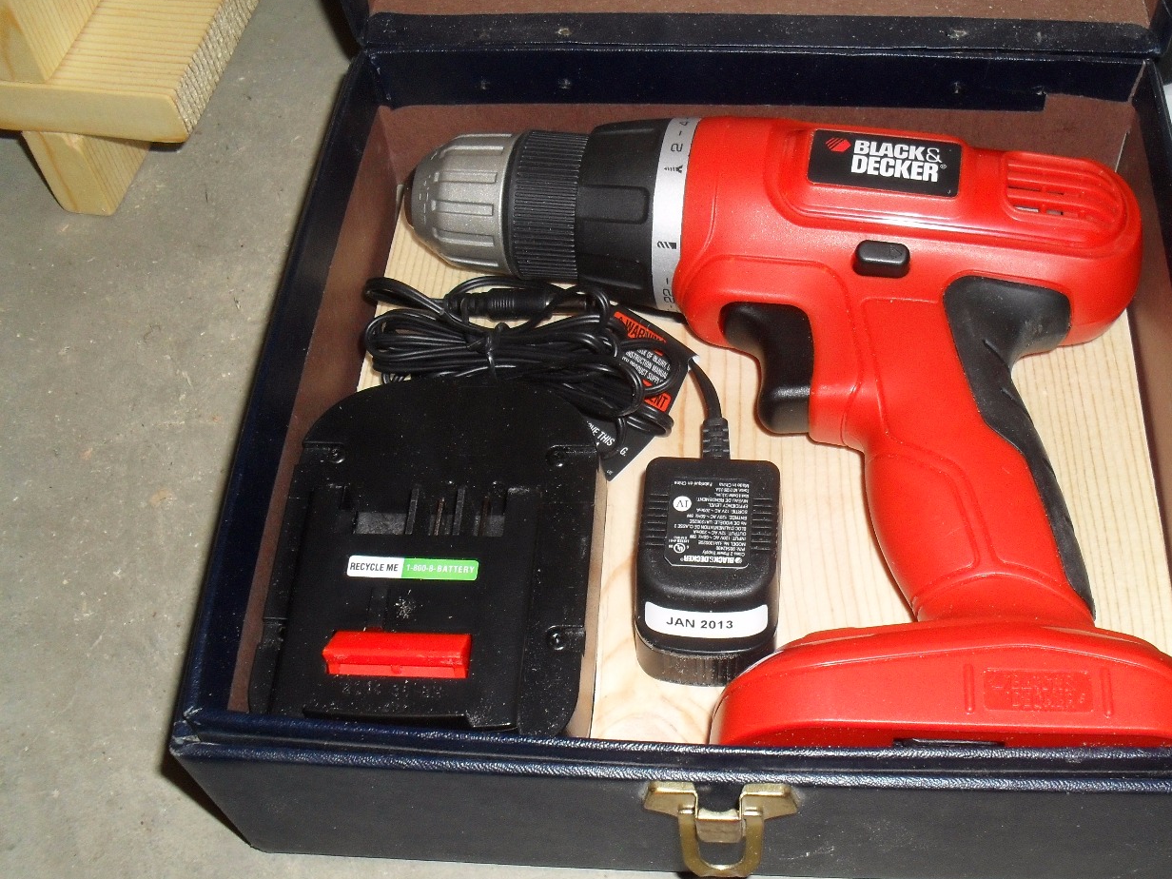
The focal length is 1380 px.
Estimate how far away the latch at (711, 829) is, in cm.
31.6
